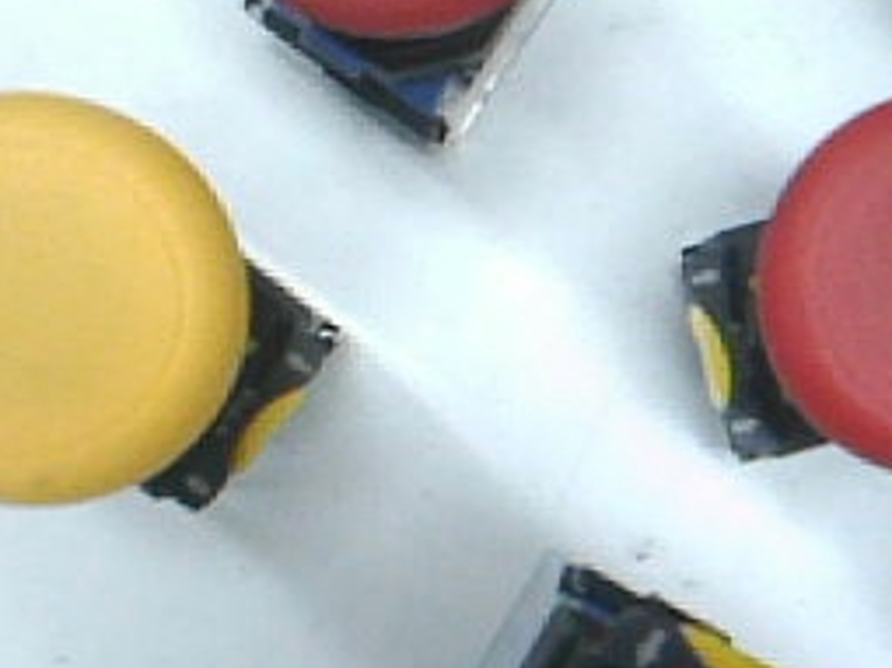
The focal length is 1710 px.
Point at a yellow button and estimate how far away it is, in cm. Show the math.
Pixel: (29, 267)
Opposite edges: (31, 96), (31, 501)
Span in pixels = 501 − 96 = 405 px
True span ≈ 3.7 cm
Depth = focal length × true span ÷ span in pixels = 1710 × 3.7 ÷ 405 = 15.6 cm
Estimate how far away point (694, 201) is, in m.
0.239
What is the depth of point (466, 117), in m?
0.227
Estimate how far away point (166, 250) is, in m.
0.158
